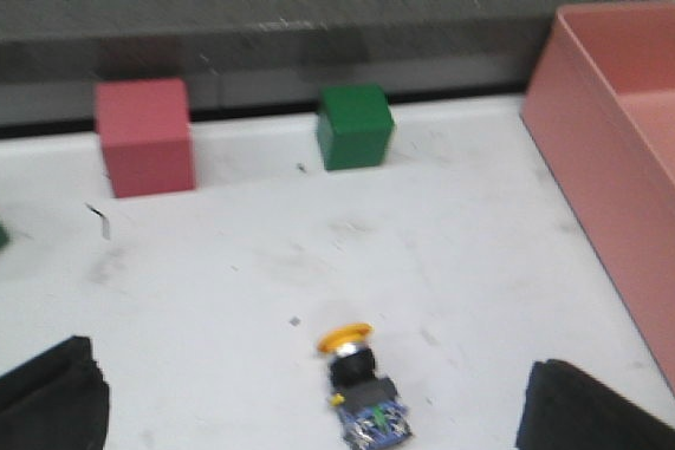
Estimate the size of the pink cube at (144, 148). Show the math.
True size ≈ 7.9 cm
Opposite edges: (138, 80), (149, 193)
Size in the image = √((149 − 138)² + (193 − 80)²) = 114 px
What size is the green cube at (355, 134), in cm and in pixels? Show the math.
True size ≈ 6.1 cm
Opposite edges: (353, 87), (358, 167)
Size in the image = √((358 − 353)² + (167 − 87)²) = 80 px
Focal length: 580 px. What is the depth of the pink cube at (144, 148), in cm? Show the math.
Distance = focal length × true size / size in the image = 580 × 7.9 / 114 = 40.2 cm
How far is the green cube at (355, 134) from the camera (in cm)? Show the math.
Distance = focal length × true size / size in the image = 580 × 6.1 / 80 = 44.2 cm
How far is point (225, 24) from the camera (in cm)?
40.7
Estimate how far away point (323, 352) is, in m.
0.38
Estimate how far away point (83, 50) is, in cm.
39.3
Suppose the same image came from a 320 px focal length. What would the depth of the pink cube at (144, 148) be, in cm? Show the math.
Distance = focal length × true size / size in the image = 320 × 7.9 / 114 = 22.2 cm
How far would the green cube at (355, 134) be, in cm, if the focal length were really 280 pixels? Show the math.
Distance = focal length × true size / size in the image = 280 × 6.1 / 80 = 21.4 cm
